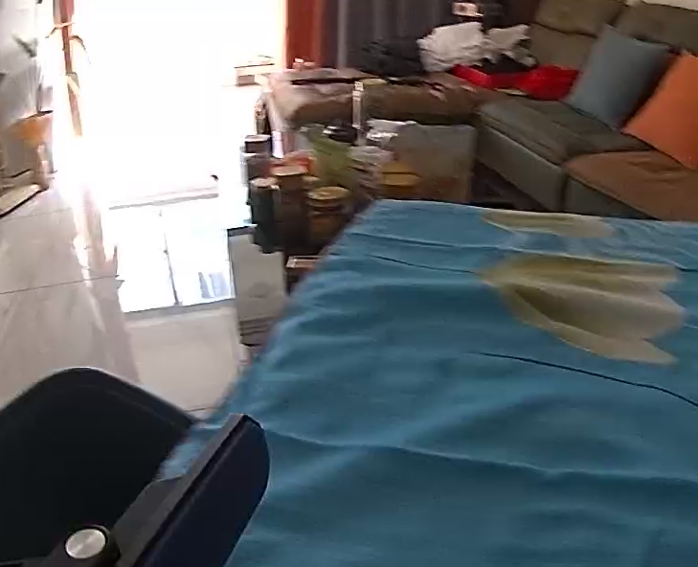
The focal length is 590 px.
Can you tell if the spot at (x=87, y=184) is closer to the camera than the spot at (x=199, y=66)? Yes
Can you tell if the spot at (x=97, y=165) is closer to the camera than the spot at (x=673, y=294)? No
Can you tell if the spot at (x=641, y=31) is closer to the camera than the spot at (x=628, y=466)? No
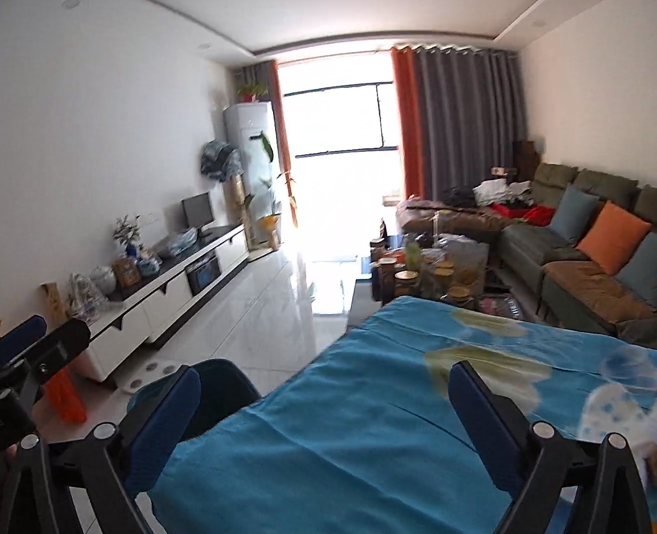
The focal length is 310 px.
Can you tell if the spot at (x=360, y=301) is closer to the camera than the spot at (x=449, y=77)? Yes
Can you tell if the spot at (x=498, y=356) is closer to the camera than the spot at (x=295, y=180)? Yes
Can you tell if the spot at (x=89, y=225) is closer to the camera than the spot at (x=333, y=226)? Yes
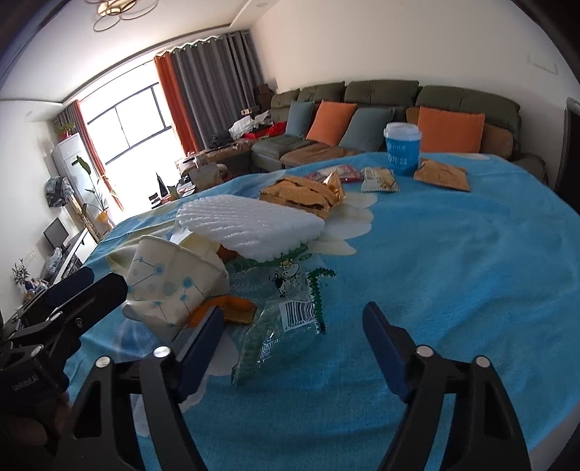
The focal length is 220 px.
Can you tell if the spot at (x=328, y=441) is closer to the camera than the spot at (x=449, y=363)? No
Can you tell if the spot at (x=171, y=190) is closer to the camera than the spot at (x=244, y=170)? Yes
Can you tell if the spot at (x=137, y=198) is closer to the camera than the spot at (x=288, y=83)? No
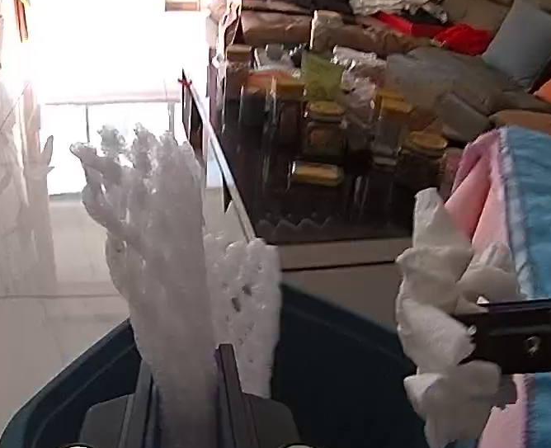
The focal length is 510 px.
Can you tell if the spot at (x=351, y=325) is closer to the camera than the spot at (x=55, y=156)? Yes
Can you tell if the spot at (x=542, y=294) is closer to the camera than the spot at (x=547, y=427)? No
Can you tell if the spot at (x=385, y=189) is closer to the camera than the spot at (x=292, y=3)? Yes
